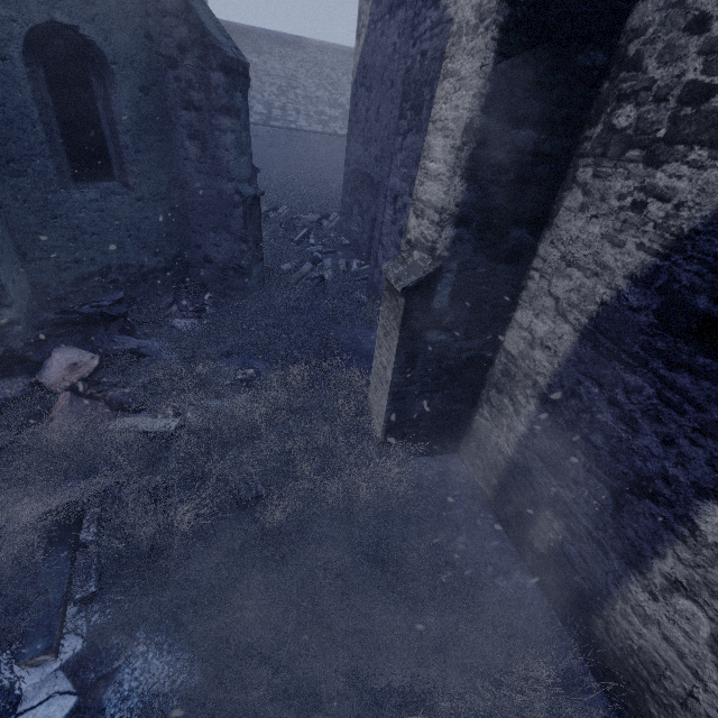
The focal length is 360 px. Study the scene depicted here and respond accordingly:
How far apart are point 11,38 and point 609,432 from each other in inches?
295

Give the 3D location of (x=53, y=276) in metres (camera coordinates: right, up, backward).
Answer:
(-4.65, 1.25, -5.46)

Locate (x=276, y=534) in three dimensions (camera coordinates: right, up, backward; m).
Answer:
(-0.74, -1.58, -3.22)

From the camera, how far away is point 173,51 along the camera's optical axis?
209 inches

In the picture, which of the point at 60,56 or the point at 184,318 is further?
the point at 184,318

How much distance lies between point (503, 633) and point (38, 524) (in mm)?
3960

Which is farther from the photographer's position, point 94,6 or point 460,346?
point 94,6

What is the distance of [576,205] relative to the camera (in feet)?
9.37

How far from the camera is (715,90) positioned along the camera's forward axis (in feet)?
6.50

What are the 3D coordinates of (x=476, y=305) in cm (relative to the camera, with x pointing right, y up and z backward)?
(114, 52, -348)

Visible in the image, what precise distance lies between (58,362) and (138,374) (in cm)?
84

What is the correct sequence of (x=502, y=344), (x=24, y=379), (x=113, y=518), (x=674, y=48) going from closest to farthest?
1. (x=674, y=48)
2. (x=113, y=518)
3. (x=502, y=344)
4. (x=24, y=379)

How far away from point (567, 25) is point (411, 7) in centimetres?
457

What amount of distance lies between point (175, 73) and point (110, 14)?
0.89 m

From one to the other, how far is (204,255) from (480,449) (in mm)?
6050

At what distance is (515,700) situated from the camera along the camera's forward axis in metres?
2.40

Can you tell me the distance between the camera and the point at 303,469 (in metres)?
3.78

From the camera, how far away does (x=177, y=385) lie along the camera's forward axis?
4.73m

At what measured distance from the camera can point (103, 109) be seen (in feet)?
17.3

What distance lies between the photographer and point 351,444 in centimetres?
427

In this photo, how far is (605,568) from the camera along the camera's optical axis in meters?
2.73

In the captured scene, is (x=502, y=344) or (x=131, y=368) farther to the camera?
(x=131, y=368)

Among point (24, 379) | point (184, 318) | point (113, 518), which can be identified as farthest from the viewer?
point (184, 318)
